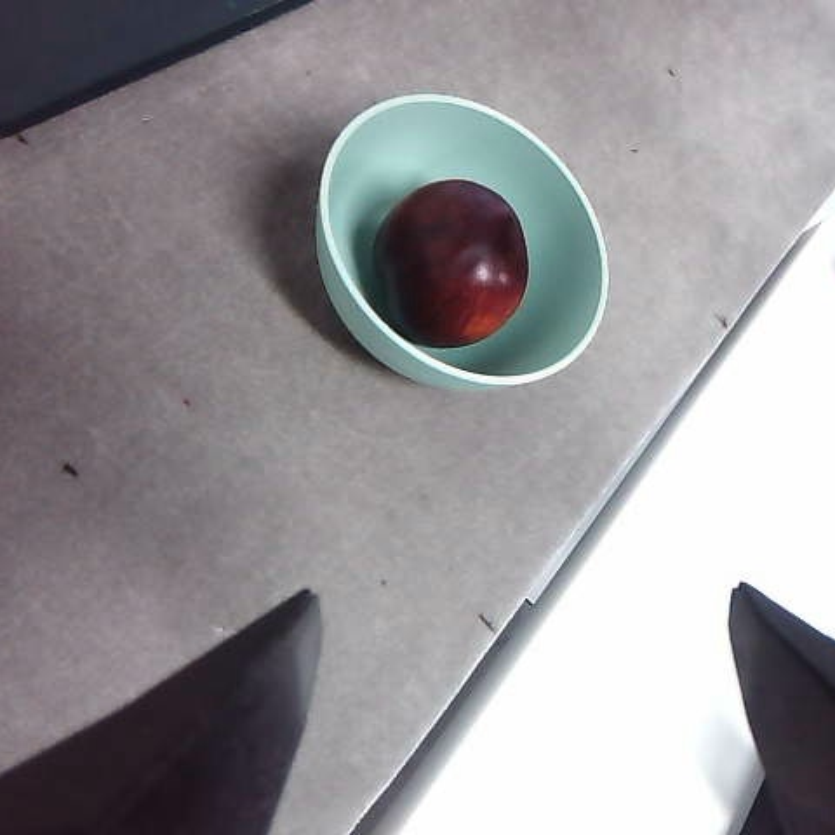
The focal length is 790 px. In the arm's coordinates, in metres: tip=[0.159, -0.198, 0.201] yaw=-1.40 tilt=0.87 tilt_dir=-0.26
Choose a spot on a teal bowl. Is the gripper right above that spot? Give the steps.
Teal bowl: at (407, 143)
Going straight down, the gripper lands at: (298, 693)
Error right in the picture ~ 0.013 m
Error up in the picture ~ 0.214 m
Picture right, in the arm's axes = (cos(yaw), sin(yaw)) = (cos(-1.40), sin(-1.40)) = (0.170, -0.985)
Picture up, in the arm's axes = (-sin(yaw), cos(yaw)) = (0.985, 0.170)
Move = error right * picture right + error up * picture up = 0.013 * (0.170, -0.985) + 0.214 * (0.985, 0.170) = (0.213, 0.024) m
New position = tip + move = (0.159, -0.198) + (0.213, 0.024) = (0.372, -0.174) m
Distance to move = sqrt(0.213**2 + 0.024**2) = 0.214 m
Lined up (within 0.02 m)? 0.214 >= 0.02, so no
